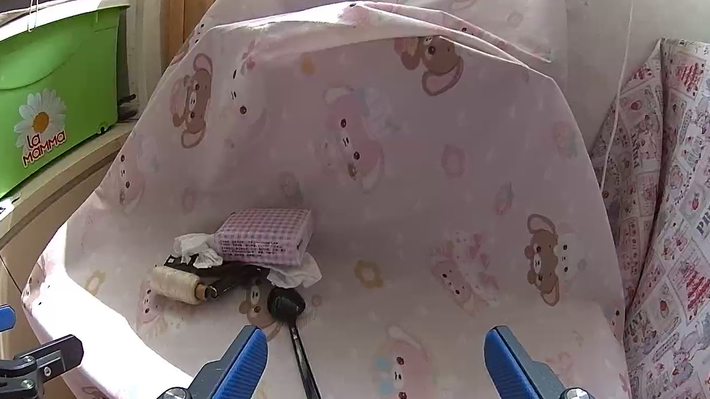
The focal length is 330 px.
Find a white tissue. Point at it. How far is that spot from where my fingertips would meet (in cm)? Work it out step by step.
Where the fingertips would meet: at (379, 331), depth ≈ 12.9 cm
White tissue: at (307, 273), depth ≈ 24.7 cm
Forward = object depth - fingertip depth = 24.7 - 12.9 = 11.8 cm
Right of the fingertips ≈ -5.4 cm
Down from the fingertips ≈ -1.2 cm
Distance = sqrt(forward^2 + right^2 + down^2) = sqrt(11.8^2 + (-5.4)^2 + (-1.2)^2) = 13.0 cm
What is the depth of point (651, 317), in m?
0.259
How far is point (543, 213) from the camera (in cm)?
27.5
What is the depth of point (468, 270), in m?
0.300
